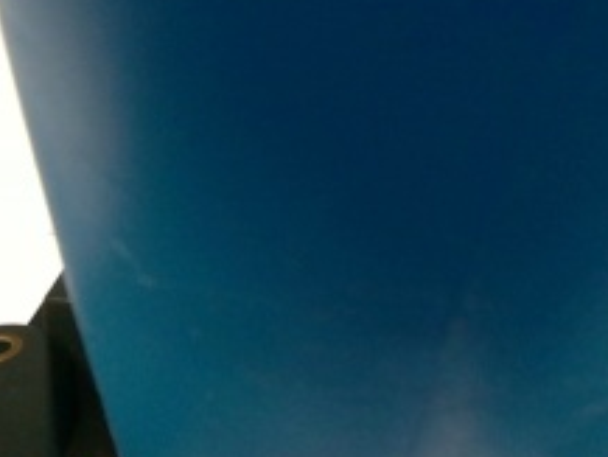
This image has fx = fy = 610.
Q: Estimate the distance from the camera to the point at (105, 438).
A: I'd estimate 8.3 cm.
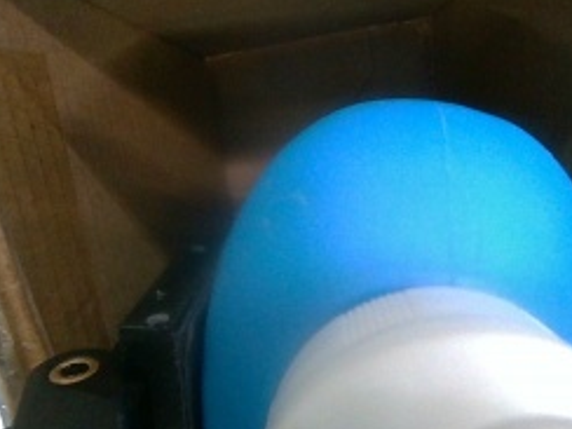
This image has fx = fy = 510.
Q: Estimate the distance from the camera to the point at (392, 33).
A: I'd estimate 20.8 cm.
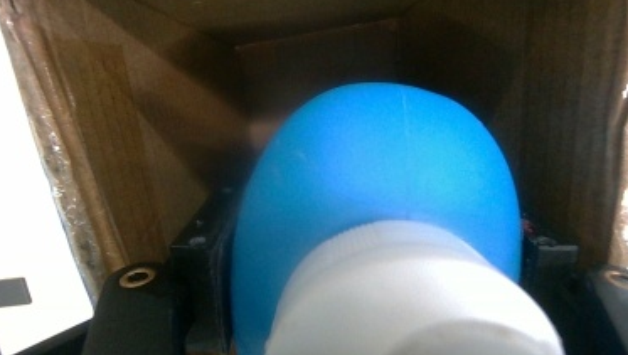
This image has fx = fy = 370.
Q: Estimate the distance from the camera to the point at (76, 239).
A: I'd estimate 6.6 cm.
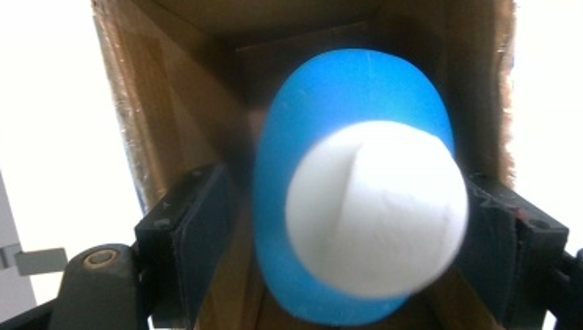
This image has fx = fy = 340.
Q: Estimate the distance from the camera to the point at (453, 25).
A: I'd estimate 10.4 cm.
